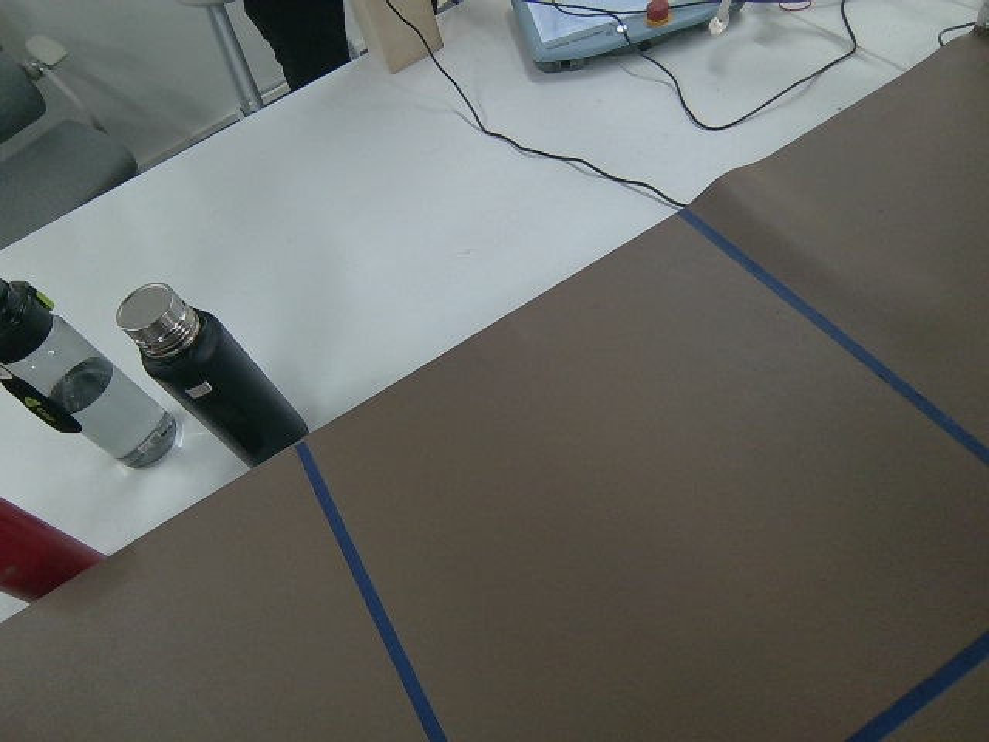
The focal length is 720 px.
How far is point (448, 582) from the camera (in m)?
0.512
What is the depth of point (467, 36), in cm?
110.2
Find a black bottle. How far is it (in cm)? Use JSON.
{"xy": [190, 354], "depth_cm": 57.1}
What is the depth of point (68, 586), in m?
0.576
